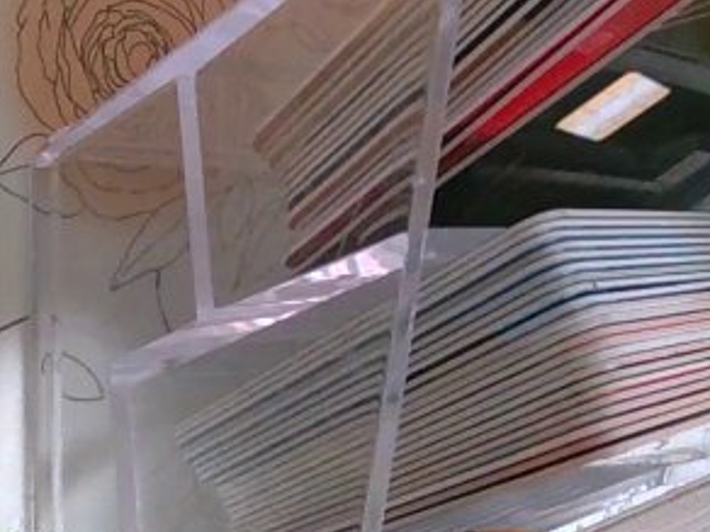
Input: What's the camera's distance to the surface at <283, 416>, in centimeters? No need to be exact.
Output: Approx. 10 cm.
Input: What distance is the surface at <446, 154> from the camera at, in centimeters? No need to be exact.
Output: Approx. 9 cm.
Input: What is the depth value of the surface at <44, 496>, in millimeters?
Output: Approx. 118 mm.
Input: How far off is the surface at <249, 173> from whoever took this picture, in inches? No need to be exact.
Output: Approx. 4 in.
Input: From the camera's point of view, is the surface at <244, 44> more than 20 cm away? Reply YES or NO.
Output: NO.
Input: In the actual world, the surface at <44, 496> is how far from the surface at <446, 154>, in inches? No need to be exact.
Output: Approx. 3 in.
